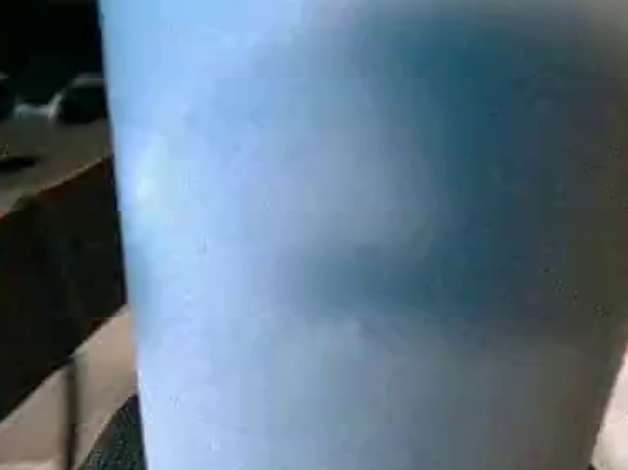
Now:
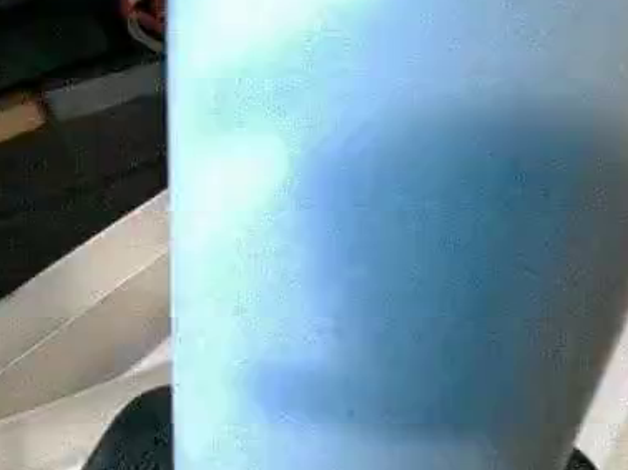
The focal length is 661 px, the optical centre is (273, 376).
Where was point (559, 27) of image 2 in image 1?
out of view
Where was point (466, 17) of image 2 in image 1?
out of view
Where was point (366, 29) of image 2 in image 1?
out of view
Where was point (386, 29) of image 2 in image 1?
out of view
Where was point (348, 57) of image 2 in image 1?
out of view
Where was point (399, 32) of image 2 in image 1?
out of view
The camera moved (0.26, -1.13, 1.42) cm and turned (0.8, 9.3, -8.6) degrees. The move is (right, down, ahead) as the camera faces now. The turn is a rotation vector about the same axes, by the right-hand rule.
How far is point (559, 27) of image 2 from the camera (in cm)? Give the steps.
In image 1: out of view, so can't triangulate
Estimated depth: about 4.2 cm
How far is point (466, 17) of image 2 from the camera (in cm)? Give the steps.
In image 1: out of view, so can't triangulate
Estimated depth: about 4.2 cm
